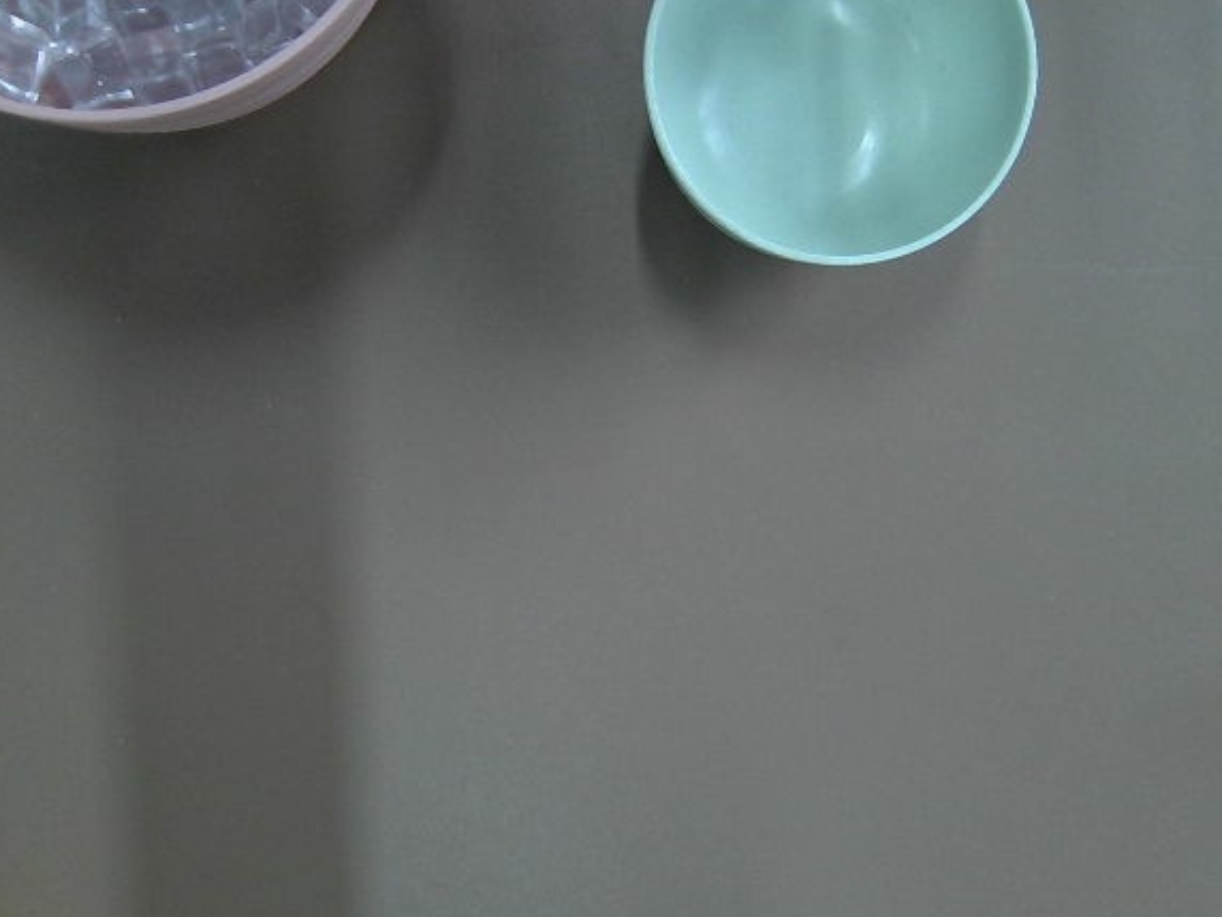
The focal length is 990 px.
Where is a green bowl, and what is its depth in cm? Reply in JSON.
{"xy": [840, 78], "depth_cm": 38.7}
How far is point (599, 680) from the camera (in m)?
0.39
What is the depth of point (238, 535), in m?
0.39
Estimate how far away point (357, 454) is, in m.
0.39
